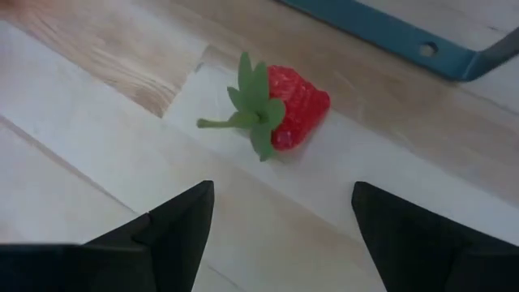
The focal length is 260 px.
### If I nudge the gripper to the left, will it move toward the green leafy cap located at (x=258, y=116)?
yep

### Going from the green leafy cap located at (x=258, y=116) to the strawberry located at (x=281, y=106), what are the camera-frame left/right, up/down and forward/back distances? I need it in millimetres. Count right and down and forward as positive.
[8, -3, -6]

